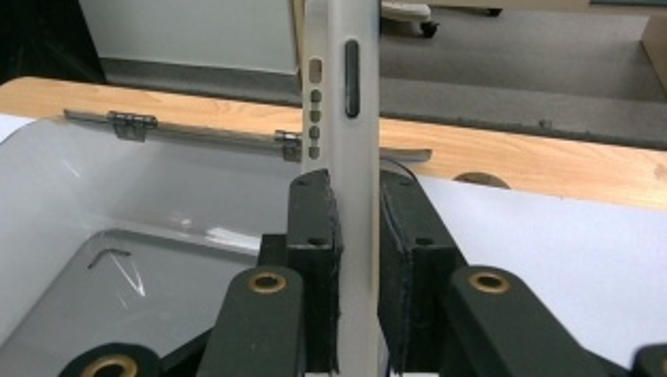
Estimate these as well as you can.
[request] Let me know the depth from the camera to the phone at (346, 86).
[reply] 88 mm
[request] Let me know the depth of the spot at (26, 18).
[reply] 1210 mm
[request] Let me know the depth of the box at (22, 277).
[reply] 276 mm
